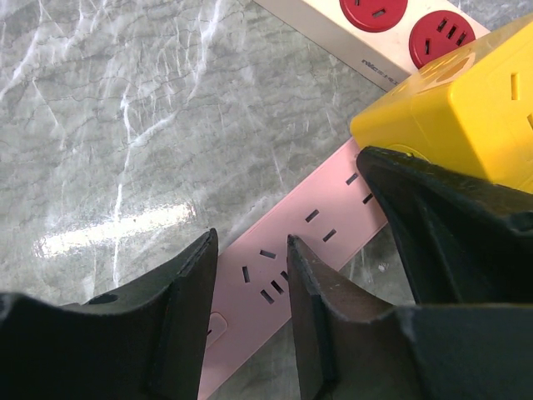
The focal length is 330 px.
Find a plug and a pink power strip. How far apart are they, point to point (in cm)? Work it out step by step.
Plug: pixel (443, 31), depth ≈ 17.1 cm
Pink power strip: pixel (331, 210), depth ≈ 15.7 cm
Difference in the image plane ≈ 11.4 cm
Depth difference = 17.1 - 15.7 = 1.4 cm
Total distance = √(difference in the image plane² + depth difference²) = √(11.4² + 1.4²) = 11.5 cm
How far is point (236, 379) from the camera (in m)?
0.17
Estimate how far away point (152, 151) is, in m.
0.18
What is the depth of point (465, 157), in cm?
10.0
